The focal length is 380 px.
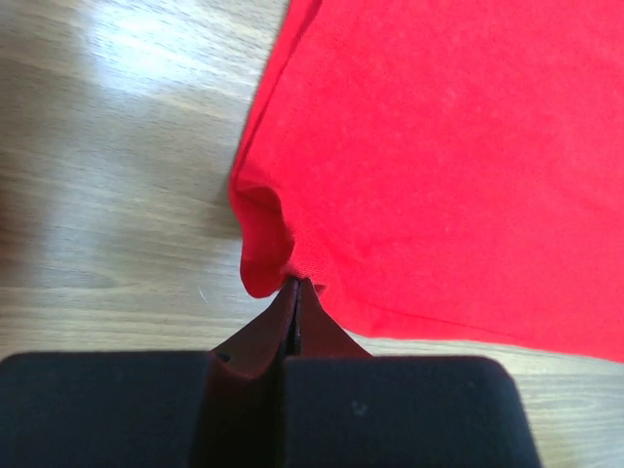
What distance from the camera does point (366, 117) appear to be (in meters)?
0.182

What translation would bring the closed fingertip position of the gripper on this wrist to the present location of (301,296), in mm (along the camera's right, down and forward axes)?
(2, 0, -28)

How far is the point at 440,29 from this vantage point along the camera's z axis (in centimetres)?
18.0

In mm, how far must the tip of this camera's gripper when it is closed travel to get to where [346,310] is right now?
72

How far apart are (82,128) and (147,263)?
0.200ft

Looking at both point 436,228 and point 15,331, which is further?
point 436,228

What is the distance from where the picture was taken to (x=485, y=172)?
0.215m

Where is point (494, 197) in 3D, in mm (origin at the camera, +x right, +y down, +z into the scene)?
(106, -24, 223)

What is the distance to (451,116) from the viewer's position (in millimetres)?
197

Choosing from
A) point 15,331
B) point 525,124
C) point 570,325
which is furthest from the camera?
point 570,325

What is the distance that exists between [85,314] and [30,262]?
0.031 m

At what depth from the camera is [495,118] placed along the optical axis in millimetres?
206

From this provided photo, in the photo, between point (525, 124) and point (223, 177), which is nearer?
point (223, 177)

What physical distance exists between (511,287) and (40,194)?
266mm

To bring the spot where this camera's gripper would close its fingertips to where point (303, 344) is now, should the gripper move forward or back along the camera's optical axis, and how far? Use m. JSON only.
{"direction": "back", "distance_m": 0.066}

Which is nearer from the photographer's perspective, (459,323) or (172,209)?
(172,209)

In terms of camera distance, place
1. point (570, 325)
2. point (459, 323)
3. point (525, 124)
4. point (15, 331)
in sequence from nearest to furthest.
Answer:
point (15, 331) → point (525, 124) → point (459, 323) → point (570, 325)

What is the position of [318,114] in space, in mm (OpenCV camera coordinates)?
(2, -57, 175)

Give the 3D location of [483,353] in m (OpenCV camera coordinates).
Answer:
(0.121, 0.082, 0.272)

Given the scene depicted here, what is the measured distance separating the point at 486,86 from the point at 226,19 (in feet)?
0.436

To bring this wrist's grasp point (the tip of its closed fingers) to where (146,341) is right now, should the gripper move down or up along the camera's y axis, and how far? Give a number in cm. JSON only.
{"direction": "down", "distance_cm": 3.0}

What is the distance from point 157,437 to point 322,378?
0.045ft

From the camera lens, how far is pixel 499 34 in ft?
0.628

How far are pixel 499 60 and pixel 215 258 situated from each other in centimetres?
17.6

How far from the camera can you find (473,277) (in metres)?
0.238

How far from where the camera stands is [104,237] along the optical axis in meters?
0.160

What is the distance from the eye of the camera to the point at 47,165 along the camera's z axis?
0.145 m
